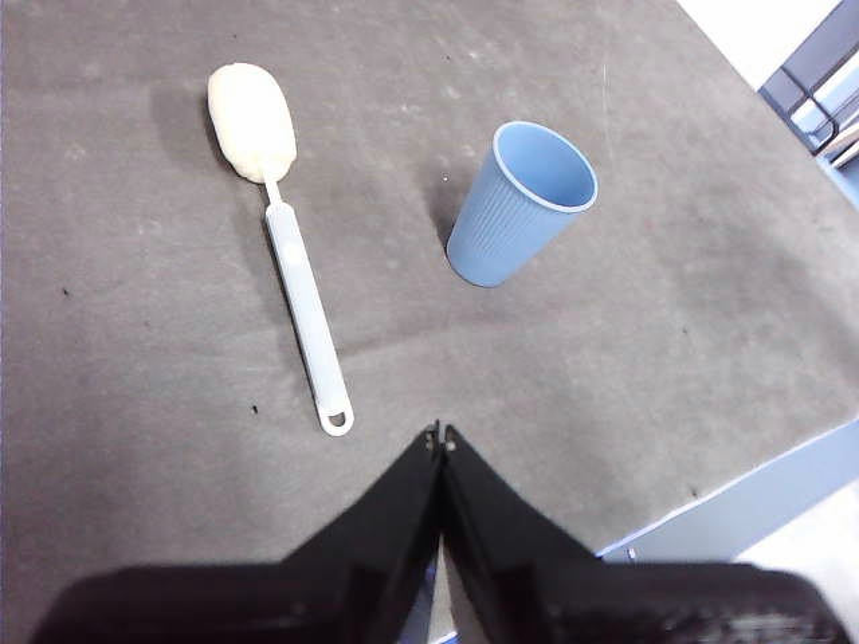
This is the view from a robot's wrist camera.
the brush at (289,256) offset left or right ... 98mm to the left.
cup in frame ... Yes.
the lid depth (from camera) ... No lid visible.
